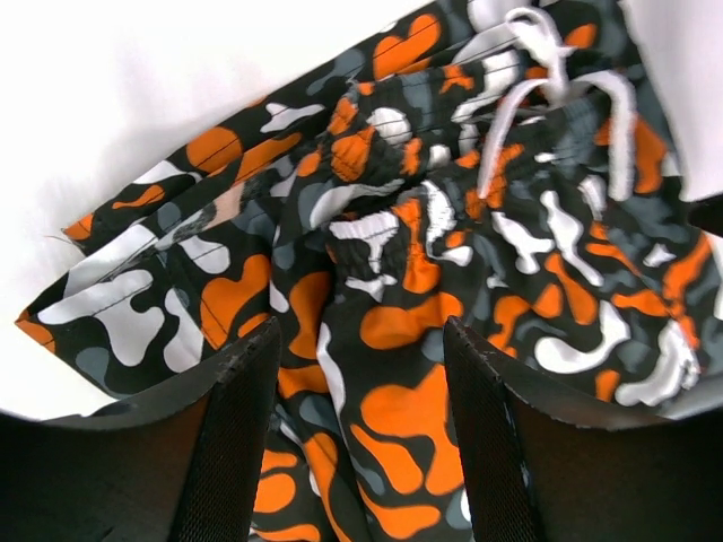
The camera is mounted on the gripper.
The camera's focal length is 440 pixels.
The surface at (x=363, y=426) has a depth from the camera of 18.9 cm.
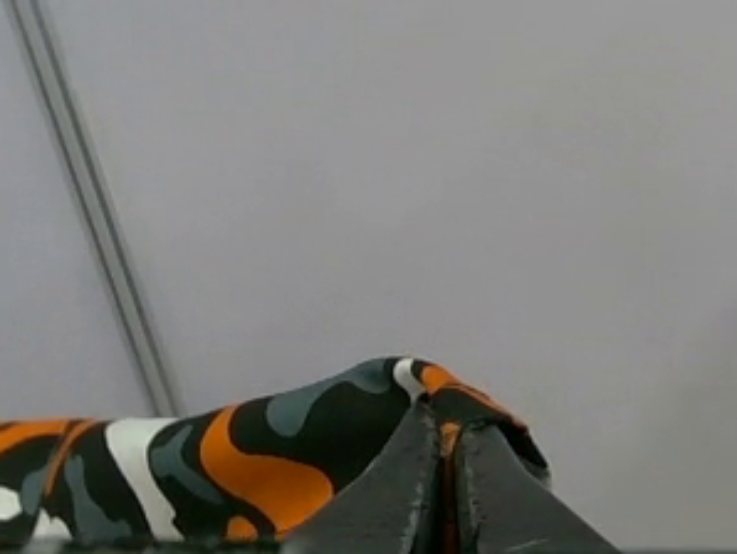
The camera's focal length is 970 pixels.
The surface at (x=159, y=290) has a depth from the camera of 113.8 cm.
